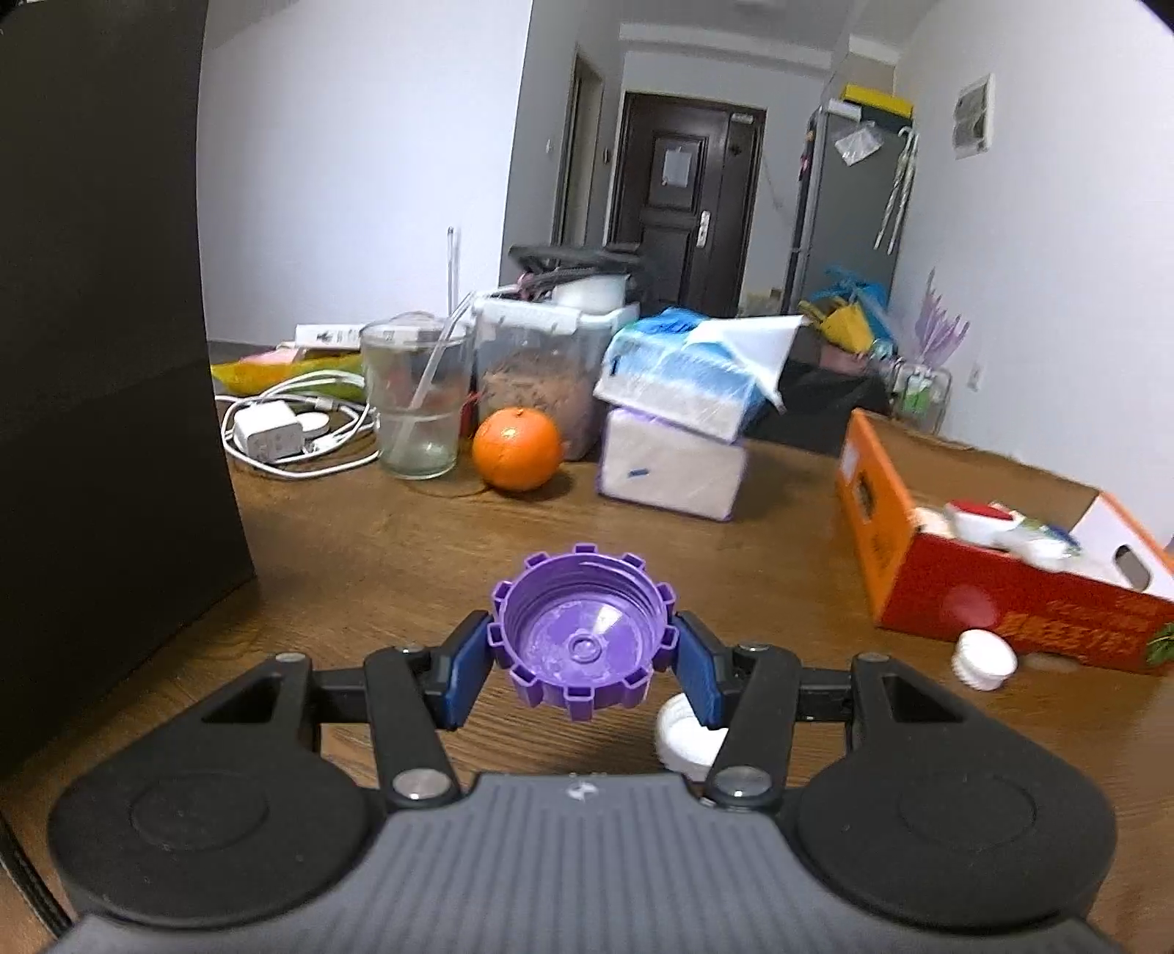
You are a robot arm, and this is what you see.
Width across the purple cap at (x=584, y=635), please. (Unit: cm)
Approximately 4.8 centimetres.
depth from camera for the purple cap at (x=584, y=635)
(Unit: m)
It's about 0.147 metres away.
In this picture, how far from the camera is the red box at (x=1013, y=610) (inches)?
Maybe 10.2 inches.
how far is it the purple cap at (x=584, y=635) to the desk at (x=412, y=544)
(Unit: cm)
About 20.9 centimetres apart.
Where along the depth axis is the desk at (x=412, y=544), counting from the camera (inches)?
12.9 inches.
